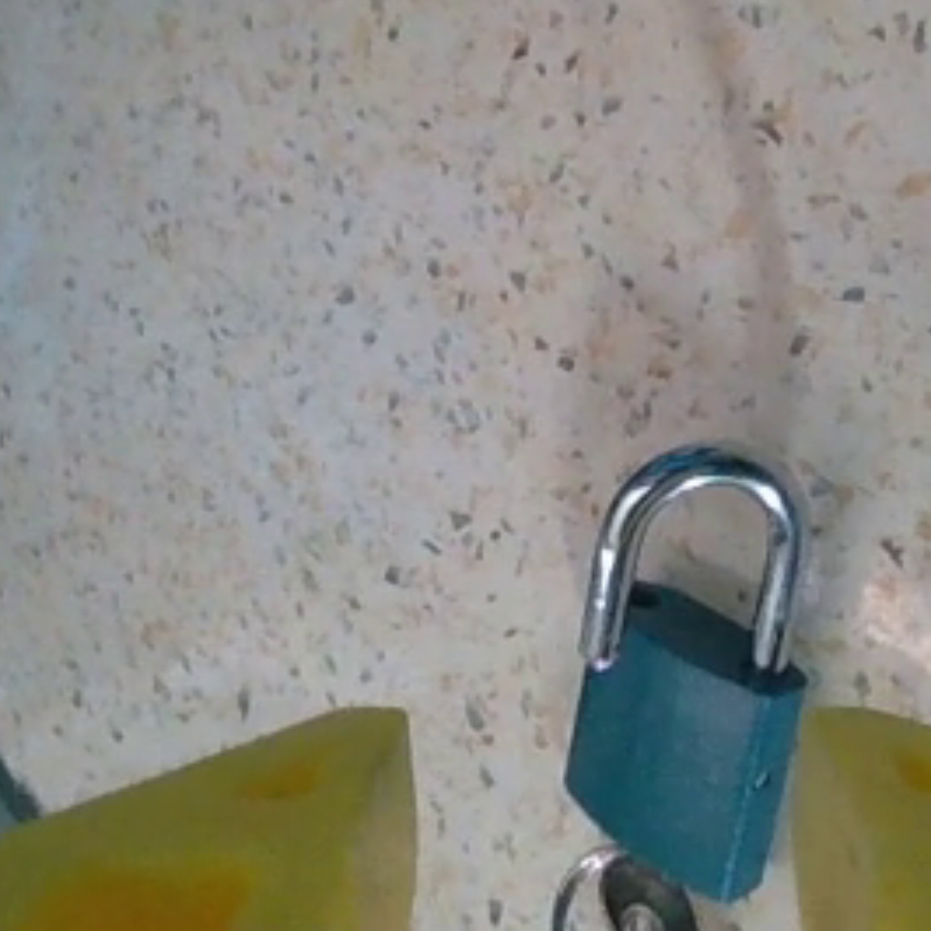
### I'm about to grab the padlock located at (691,705). How wide is it in centimetres? Tell me briefly.
The span of the padlock located at (691,705) from edge to edge is 2.4 cm.

### Along its longest axis, how long is the padlock located at (691,705) in centimetres? Tell me briefly.
Judging from the image, the padlock located at (691,705) is about 4.5 cm long.

### distance from camera to the padlock located at (691,705) in centimetres? Tell me briefly.
The padlock located at (691,705) sits 13.9 cm from the camera.

